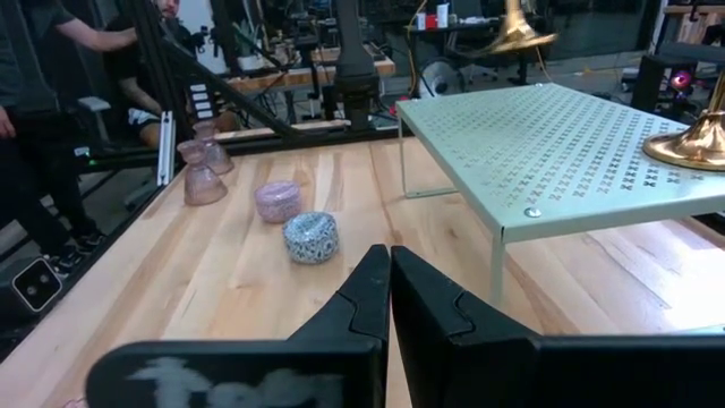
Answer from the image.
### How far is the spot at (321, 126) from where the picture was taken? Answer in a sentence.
The camera is separated from the spot at (321, 126) by 81.3 centimetres.

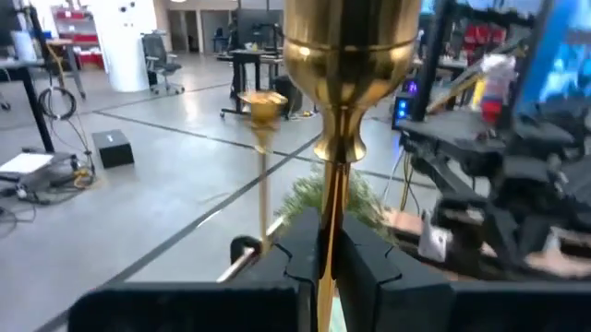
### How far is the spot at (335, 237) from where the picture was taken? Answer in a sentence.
The camera is separated from the spot at (335, 237) by 9.0 centimetres.

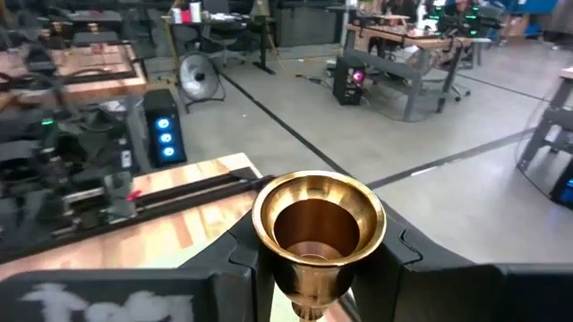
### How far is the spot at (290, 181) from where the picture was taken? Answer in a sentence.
The camera is separated from the spot at (290, 181) by 9.1 centimetres.

